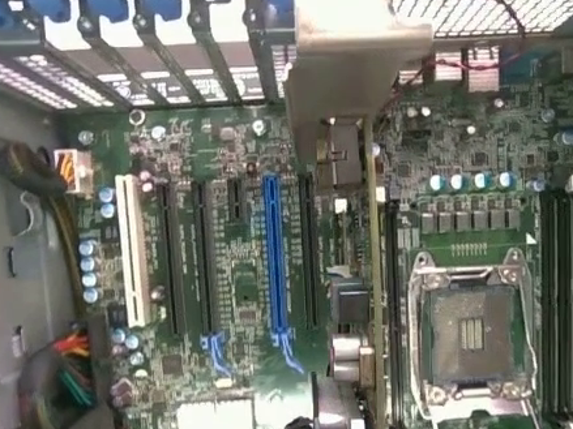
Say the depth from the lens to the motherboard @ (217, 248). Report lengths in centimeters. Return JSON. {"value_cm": 30.3}
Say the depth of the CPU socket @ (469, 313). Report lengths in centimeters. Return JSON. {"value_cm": 30.9}
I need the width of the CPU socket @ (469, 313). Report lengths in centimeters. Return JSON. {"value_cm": 7.5}
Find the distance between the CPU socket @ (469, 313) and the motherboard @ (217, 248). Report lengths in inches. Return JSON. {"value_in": 6.1}
